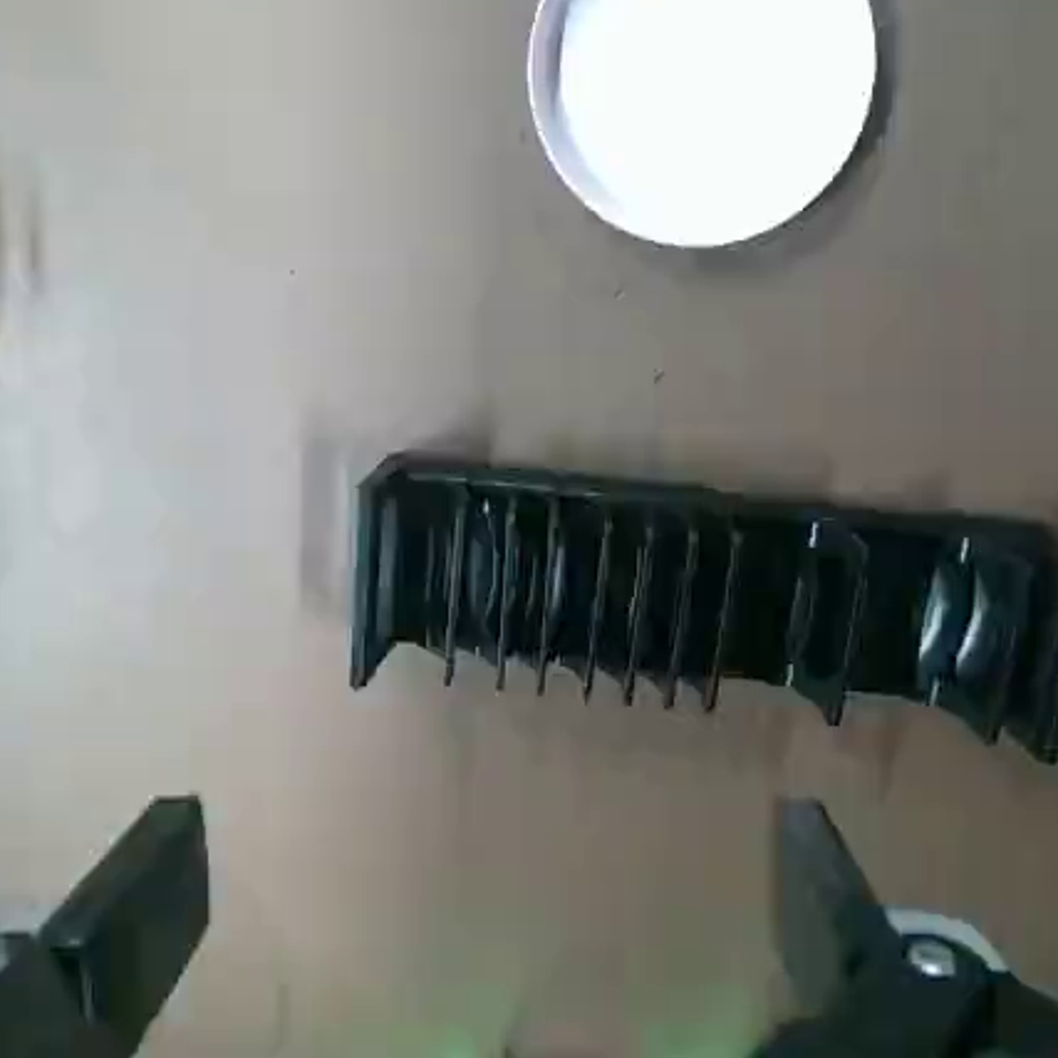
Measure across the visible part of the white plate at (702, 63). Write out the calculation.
Actual span ≈ 18.9 cm
Opposite edges: (529, 64), (878, 64)
Apparent span = 878 - 529 = 349 px
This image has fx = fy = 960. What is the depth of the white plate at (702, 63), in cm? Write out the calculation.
Distance from the camera = focal length × actual span / apparent span = 960 × 18.9 / 349 = 52.0 cm
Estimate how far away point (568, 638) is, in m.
0.575
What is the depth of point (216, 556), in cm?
61.2
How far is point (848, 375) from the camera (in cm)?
56.3
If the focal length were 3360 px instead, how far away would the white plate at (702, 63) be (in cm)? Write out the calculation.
Distance from the camera = focal length × actual span / apparent span = 3360 × 18.9 / 349 = 182.0 cm
